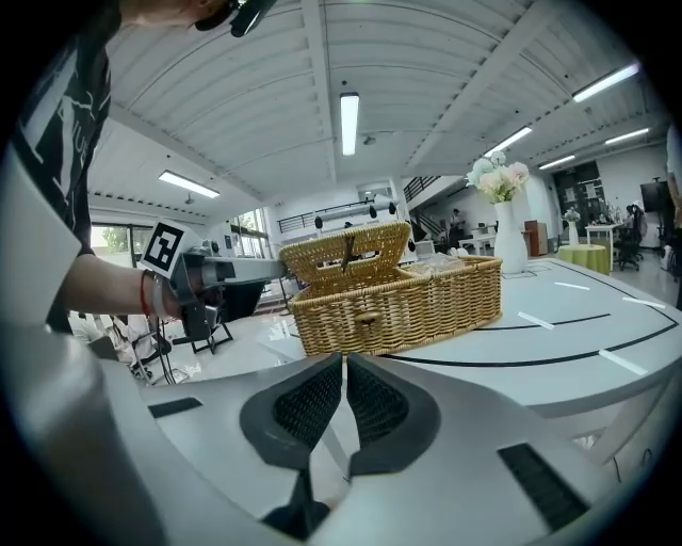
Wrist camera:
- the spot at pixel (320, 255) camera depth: 22.6 centimeters
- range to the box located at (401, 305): 20.1 centimeters
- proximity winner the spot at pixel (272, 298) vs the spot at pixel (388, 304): the spot at pixel (388, 304)
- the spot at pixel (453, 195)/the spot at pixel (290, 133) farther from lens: the spot at pixel (453, 195)
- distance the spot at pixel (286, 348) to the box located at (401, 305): 22.1 centimeters
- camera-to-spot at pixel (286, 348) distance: 27.7 centimeters
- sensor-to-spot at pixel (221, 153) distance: 184.9 centimeters
